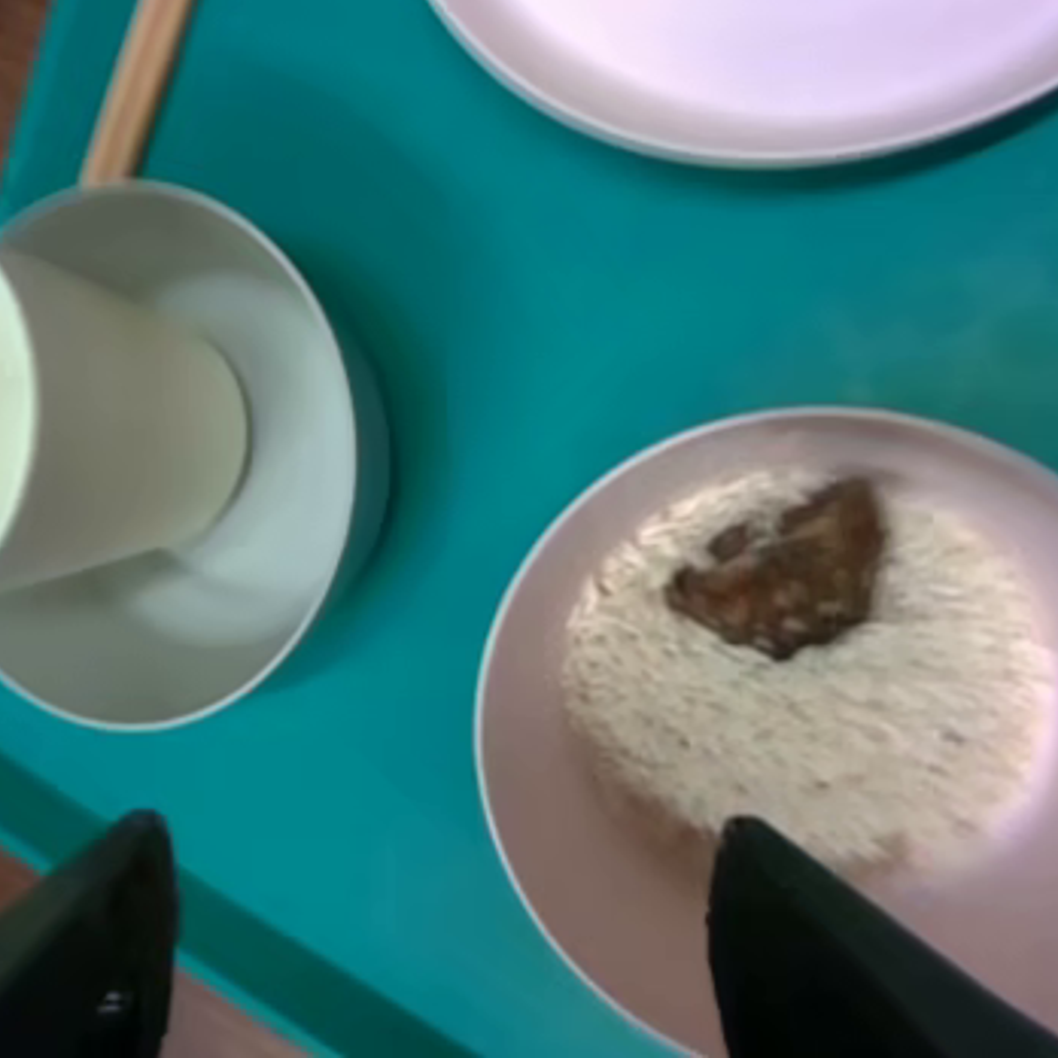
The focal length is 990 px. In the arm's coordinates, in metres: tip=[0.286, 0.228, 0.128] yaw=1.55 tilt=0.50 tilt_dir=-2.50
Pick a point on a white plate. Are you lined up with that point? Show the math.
White plate: pixel (728, 65)
Going straight down, the gripper lands at: (614, 661)
Gap right in the picture ≈ 0.019 m
Gap up in the picture ≈ 0.122 m
Picture right, in the arm's axes = (cos(yaw), sin(yaw)) = (cos(1.55), sin(1.55)) = (0.021, 1.000)
Picture up, in the arm's axes = (-sin(yaw), cos(yaw)) = (-1.000, 0.021)
Move = gap right × picture right + gap up × picture up = 0.019 × (0.021, 1.000) + 0.122 × (-1.000, 0.021) = (-0.122, 0.022) m
Target = tip + move = (0.286, 0.228) + (-0.122, 0.022) = (0.164, 0.250) m
Distance to move = √((-0.122)² + 0.022²) = 0.124 m
Lined up (within 0.02 m)? 0.124 ≥ 0.02, so no
